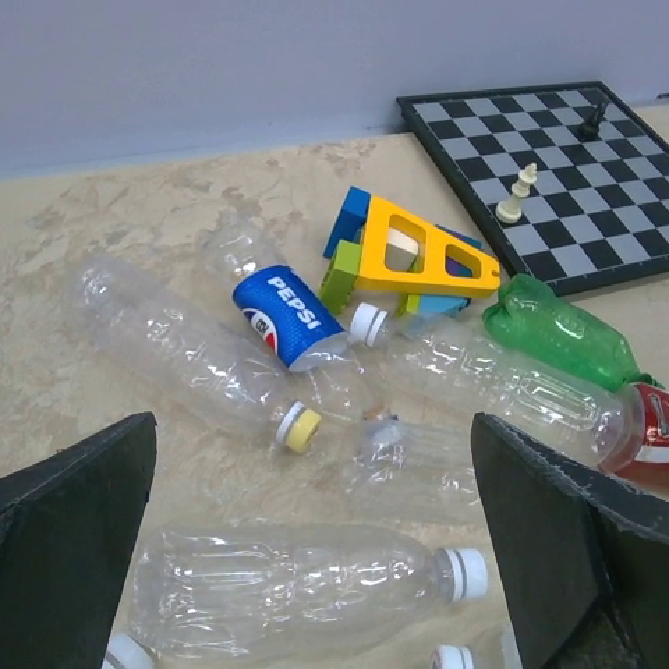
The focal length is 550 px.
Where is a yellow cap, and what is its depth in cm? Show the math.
Position in the image: (303, 428)
Edge pixels: (292, 450), (312, 410)
Apparent span = √((312 - 292)² + (450 - 410)²) = 45 px
Actual span ≈ 3.0 cm
Depth = focal length · actual span / apparent span = 550 · 3.0 / 45 = 36.7 cm
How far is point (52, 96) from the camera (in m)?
0.494
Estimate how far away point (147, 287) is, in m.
0.400
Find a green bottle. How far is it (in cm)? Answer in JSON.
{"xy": [530, 319], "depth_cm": 43.1}
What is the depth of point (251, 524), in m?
0.368
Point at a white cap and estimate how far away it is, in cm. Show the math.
Position in the image: (368, 319)
Edge pixels: (358, 339), (374, 307)
Apparent span = √((374 - 358)² + (339 - 307)²) = 36 px
Actual span ≈ 2.8 cm
Depth = focal length · actual span / apparent span = 550 · 2.8 / 36 = 42.8 cm
